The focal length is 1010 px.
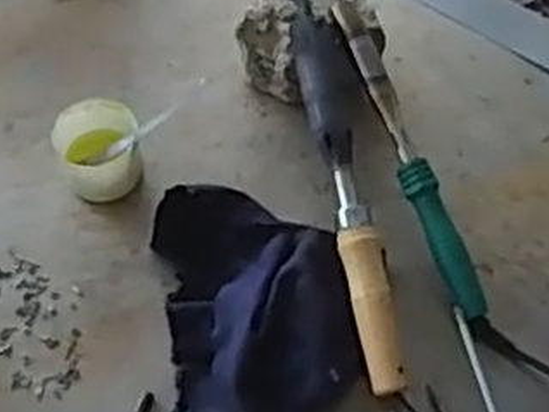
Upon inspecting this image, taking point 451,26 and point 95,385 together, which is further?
point 451,26

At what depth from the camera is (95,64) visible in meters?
0.898

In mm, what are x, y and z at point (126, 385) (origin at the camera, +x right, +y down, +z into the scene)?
(-107, 130, 733)

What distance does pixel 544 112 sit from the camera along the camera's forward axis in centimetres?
86.5

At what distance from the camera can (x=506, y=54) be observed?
899 millimetres

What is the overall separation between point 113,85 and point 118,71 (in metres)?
0.017

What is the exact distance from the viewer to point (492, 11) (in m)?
0.928

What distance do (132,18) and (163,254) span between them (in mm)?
255

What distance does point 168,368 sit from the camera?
0.736 m

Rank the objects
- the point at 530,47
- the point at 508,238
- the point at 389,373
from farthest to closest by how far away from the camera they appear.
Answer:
the point at 530,47 → the point at 508,238 → the point at 389,373

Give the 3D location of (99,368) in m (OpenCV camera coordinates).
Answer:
(-0.129, 0.119, 0.742)

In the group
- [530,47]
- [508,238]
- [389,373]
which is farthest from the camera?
[530,47]

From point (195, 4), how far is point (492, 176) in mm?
316

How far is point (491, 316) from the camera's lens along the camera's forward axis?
767 millimetres

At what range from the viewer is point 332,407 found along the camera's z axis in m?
0.722

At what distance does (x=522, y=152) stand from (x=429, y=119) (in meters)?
0.082

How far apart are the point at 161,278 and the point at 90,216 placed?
0.083 m

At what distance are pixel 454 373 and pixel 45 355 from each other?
0.301m

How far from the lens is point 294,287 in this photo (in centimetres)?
74.1

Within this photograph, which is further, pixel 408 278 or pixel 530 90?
pixel 530 90

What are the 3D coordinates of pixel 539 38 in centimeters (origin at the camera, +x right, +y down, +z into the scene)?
(24.0, -15.1, 91.1)

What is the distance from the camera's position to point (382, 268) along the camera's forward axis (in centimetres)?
74.3

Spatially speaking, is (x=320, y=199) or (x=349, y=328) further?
(x=320, y=199)
